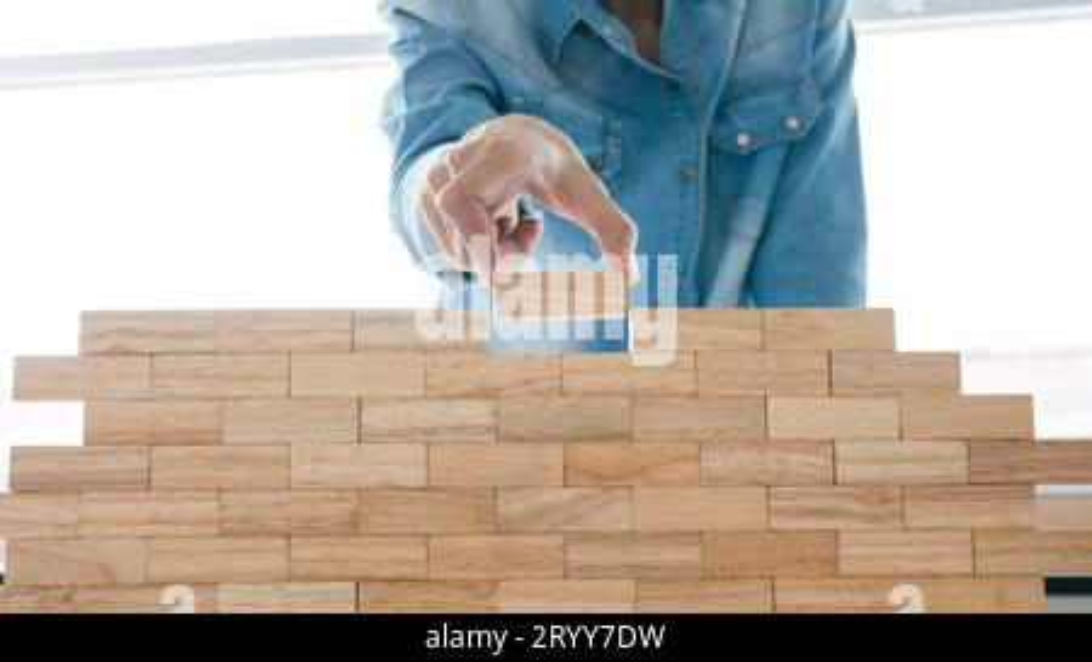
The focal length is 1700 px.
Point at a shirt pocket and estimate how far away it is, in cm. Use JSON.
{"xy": [578, 129], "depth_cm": 128.3}
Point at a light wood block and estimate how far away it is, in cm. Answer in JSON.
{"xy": [287, 597], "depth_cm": 92.8}
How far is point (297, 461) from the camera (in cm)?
94.4
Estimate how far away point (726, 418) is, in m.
0.949
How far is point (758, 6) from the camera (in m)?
1.306
